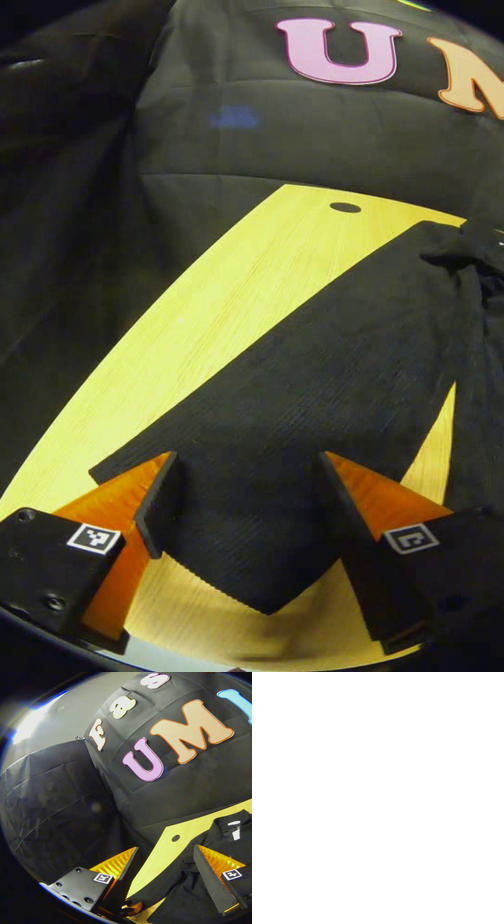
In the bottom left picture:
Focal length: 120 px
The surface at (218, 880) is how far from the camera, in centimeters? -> 4.1 centimeters
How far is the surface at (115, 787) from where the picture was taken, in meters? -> 1.016 meters
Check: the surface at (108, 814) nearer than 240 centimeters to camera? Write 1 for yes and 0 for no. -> 1
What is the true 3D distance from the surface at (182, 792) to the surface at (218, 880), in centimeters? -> 64.8 centimeters
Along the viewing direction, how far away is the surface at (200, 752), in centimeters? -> 44.7 centimeters
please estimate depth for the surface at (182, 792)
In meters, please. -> 0.621 meters
